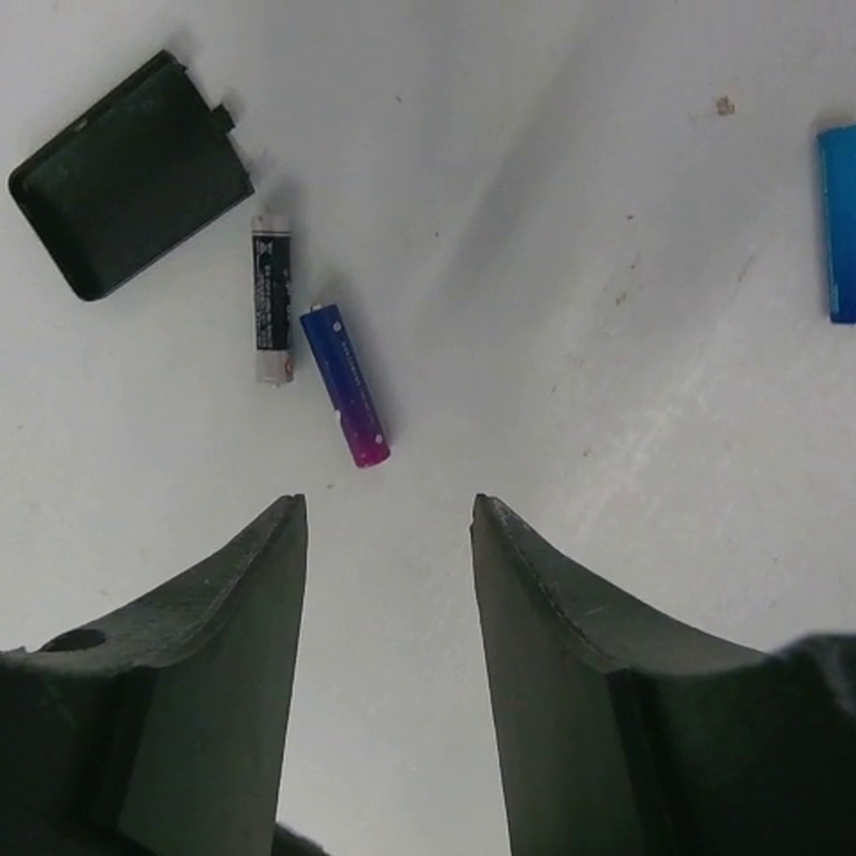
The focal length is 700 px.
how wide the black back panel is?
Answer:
About 39 mm, judging by the image.
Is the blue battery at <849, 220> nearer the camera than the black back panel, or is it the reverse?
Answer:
The nearer one is the blue battery.
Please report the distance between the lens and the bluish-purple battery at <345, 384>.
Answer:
Roughly 183 mm from the viewpoint.
